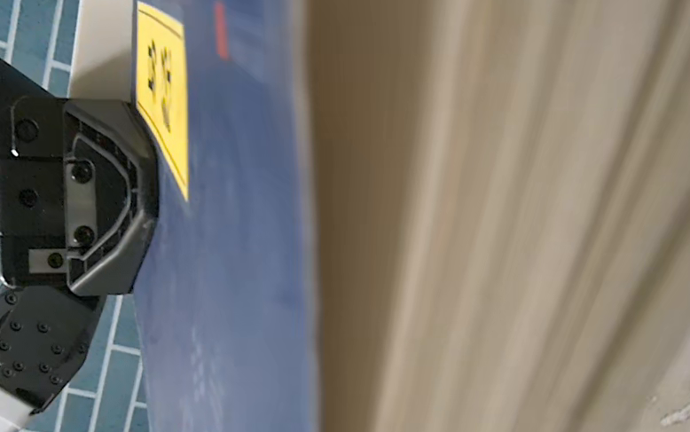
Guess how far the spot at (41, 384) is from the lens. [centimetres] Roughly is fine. ~29 cm.
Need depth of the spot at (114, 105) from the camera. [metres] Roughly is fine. ~0.20 m.
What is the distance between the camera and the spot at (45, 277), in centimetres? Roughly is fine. ~21 cm.
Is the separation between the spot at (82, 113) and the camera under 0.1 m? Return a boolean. False
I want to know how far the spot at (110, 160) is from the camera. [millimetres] ~189 mm.
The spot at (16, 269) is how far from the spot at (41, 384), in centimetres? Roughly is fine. ~11 cm.
